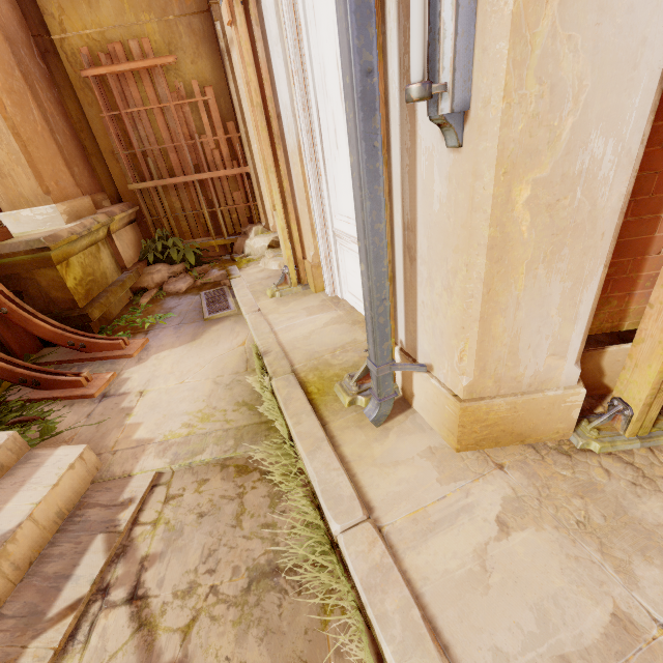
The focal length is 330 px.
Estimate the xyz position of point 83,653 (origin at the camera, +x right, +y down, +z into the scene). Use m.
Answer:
(-1.22, 1.58, 1.63)

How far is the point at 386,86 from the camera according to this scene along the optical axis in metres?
1.71

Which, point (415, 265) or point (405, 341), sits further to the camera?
point (405, 341)

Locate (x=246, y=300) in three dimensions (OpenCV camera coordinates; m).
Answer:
(-1.18, -0.42, 4.58)

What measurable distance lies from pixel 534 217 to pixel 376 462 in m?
1.62

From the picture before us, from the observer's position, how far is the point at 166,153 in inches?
231

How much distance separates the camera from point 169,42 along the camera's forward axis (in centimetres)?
511

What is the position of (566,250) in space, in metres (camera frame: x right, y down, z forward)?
(1.07, -0.37, 1.51)

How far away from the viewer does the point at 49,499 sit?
215 cm

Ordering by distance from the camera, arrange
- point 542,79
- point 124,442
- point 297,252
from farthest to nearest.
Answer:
point 297,252 → point 124,442 → point 542,79

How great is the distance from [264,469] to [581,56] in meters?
2.69

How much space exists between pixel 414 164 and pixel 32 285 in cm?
491

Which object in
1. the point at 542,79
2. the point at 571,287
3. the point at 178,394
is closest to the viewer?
the point at 542,79

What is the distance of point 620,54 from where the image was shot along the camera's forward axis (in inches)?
45.4

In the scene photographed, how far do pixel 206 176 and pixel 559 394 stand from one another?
616 centimetres

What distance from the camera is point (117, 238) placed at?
565 centimetres

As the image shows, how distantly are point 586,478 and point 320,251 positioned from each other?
11.0 feet

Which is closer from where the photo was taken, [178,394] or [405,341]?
[405,341]

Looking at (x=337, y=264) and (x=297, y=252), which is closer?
(x=337, y=264)

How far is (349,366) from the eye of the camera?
304 centimetres

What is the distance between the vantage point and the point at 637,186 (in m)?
1.75

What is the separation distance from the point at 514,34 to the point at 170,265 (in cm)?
627

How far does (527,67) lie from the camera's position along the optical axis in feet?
3.81
